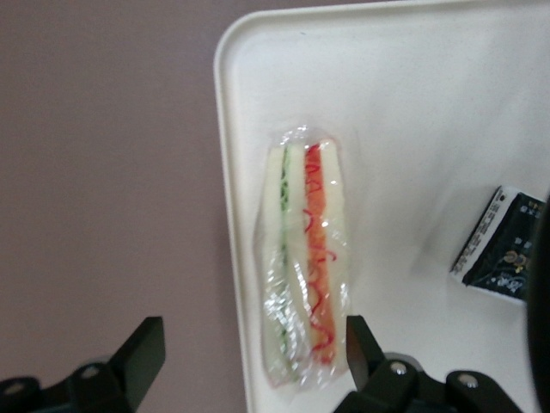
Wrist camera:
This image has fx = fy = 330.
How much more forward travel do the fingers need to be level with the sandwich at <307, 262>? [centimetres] approx. 6.3 centimetres
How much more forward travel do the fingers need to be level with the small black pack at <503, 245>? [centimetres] approx. 6.6 centimetres
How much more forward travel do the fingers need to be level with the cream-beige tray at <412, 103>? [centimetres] approx. 8.3 centimetres
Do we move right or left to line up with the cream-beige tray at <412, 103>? right
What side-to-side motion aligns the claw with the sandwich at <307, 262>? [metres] right 0.028 metres
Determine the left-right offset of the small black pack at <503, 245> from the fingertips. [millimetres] right 158 millimetres
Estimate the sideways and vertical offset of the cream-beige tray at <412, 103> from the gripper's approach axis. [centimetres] right 10.0 centimetres, up 11.3 centimetres
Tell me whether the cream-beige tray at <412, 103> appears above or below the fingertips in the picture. above
